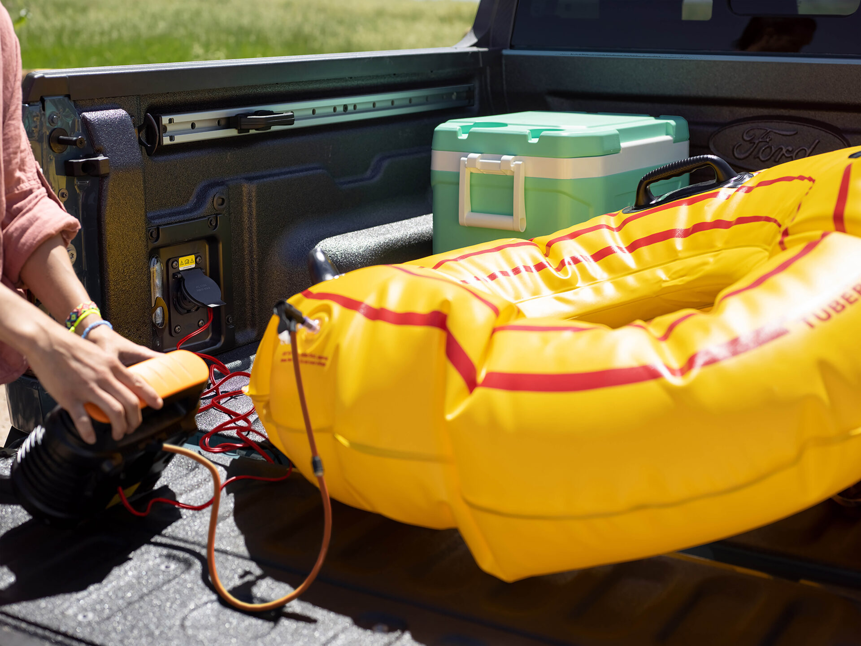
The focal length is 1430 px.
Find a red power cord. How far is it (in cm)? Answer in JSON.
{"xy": [227, 425], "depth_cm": 214.6}
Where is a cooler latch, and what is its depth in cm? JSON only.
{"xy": [493, 170], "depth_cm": 250.3}
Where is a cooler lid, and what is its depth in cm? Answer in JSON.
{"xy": [554, 133], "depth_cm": 244.3}
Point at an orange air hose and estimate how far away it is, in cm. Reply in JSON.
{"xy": [219, 498], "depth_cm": 183.1}
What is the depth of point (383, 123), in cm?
267.4
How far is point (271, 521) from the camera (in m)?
1.908
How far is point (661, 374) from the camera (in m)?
1.668
